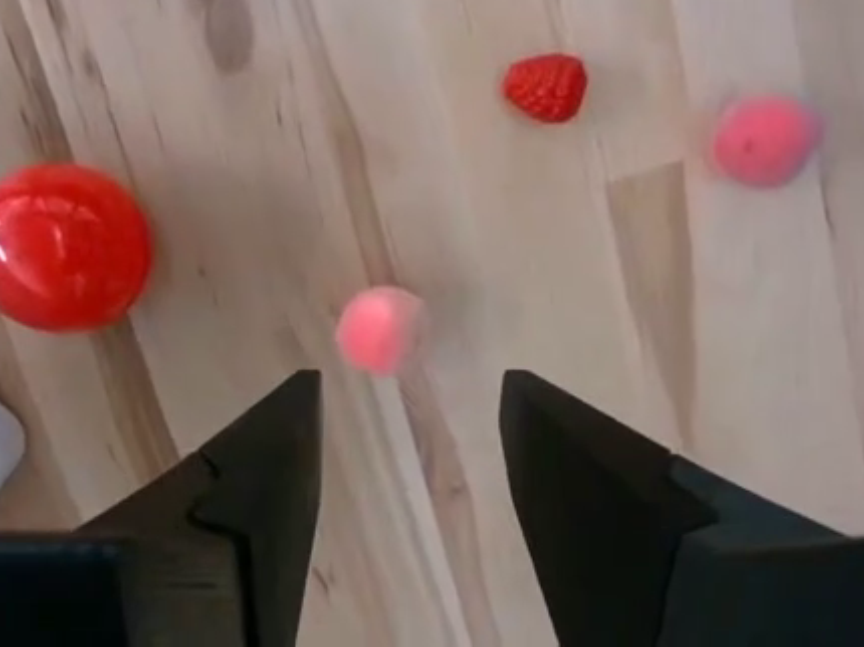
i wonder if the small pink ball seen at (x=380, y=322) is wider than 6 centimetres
Nope
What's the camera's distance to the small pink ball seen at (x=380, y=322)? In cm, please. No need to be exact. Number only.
22
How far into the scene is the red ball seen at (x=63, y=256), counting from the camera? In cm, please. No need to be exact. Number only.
20
